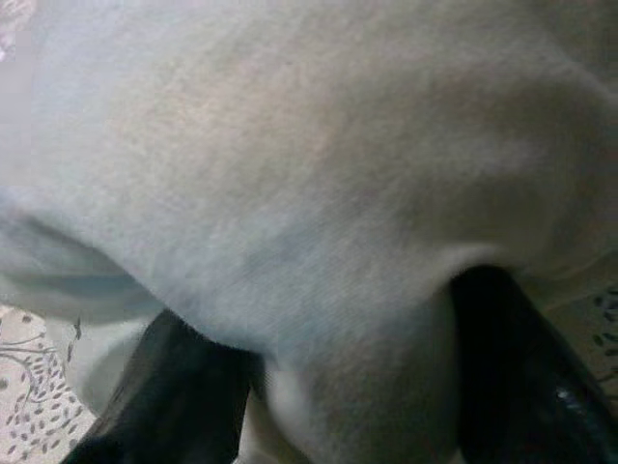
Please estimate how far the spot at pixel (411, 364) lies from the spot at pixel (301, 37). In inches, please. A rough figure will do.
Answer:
2 in.
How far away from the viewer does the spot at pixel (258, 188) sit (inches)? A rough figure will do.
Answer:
2 in.
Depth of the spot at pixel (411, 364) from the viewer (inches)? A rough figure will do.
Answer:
2 in.
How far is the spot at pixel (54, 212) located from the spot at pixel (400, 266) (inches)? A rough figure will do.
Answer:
2 in.
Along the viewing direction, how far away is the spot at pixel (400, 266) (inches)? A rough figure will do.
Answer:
2 in.
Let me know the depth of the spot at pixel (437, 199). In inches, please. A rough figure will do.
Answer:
2 in.
